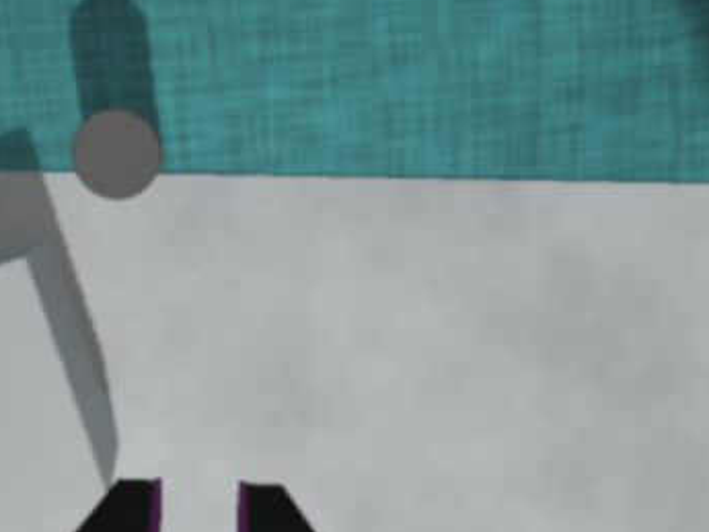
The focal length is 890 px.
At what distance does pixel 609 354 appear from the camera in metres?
0.372

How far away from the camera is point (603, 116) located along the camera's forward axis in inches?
14.20

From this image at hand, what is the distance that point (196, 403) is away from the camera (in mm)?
341

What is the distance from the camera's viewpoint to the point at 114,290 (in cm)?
33.0

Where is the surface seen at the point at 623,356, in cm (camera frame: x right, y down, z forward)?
(10.4, 3.7, 37.3)

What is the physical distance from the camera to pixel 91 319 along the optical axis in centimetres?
32.9

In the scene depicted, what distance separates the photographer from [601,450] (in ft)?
1.236

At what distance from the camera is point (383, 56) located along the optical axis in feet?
1.120

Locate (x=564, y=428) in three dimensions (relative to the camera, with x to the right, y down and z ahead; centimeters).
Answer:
(8.3, 6.6, 37.2)

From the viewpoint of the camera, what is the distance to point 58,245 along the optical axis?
32.3cm
